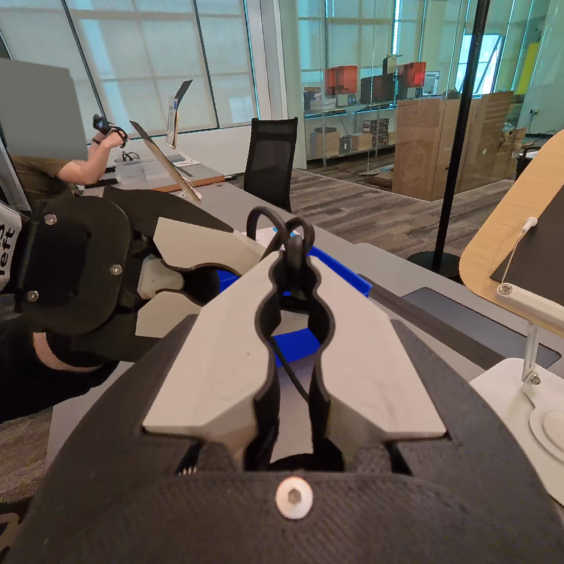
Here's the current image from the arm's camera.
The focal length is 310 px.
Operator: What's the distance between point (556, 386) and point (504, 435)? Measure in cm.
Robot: roughly 47.9 cm
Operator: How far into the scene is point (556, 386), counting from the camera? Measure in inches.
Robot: roughly 15.6 in
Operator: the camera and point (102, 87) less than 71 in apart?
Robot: no
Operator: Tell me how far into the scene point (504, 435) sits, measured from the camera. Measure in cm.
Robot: roughly 6.1 cm
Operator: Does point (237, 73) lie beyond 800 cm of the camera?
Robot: no
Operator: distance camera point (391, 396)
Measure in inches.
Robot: roughly 2.7 in
